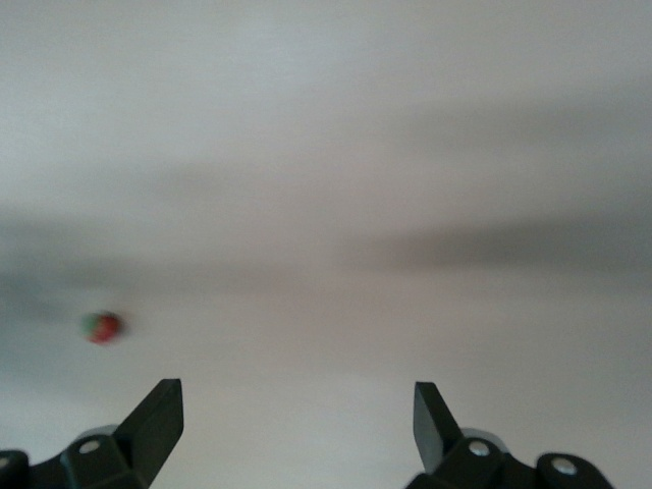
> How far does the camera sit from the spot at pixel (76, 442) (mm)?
104 mm
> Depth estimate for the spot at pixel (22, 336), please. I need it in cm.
48.1 cm
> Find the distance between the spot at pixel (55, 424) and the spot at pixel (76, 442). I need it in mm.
563 mm
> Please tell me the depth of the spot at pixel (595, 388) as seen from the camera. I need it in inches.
13.5 in
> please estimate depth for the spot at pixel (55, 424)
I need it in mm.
535 mm
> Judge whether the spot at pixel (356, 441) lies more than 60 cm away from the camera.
nope
